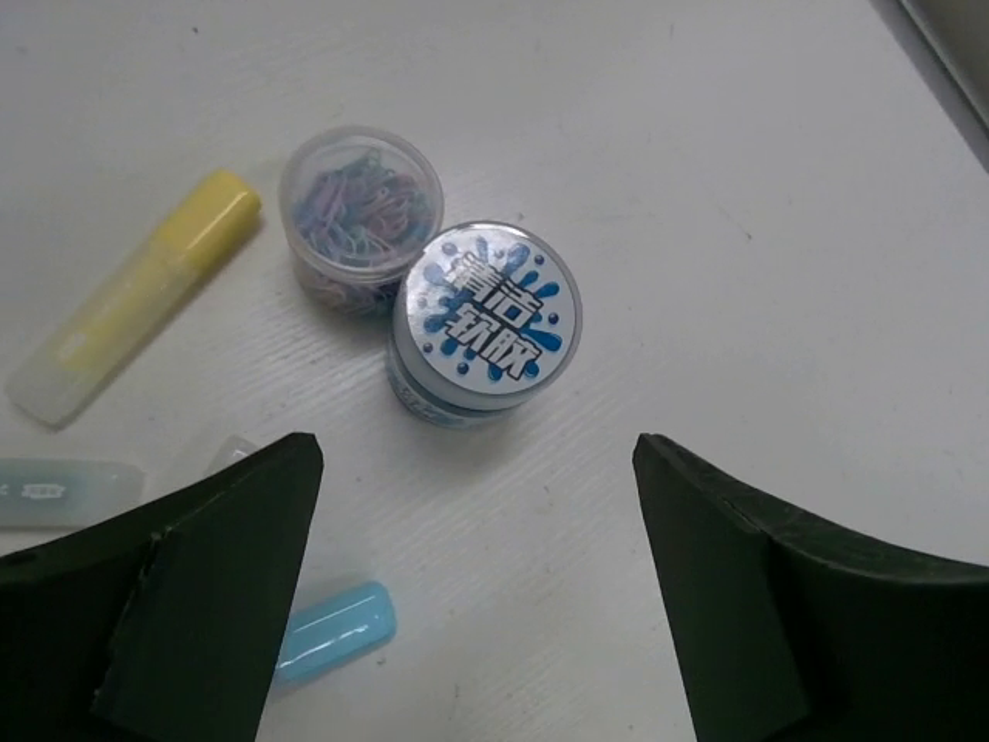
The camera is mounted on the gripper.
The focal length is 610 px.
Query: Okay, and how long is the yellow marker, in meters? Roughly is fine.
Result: 0.12
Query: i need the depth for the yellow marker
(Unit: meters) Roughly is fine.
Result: 0.22
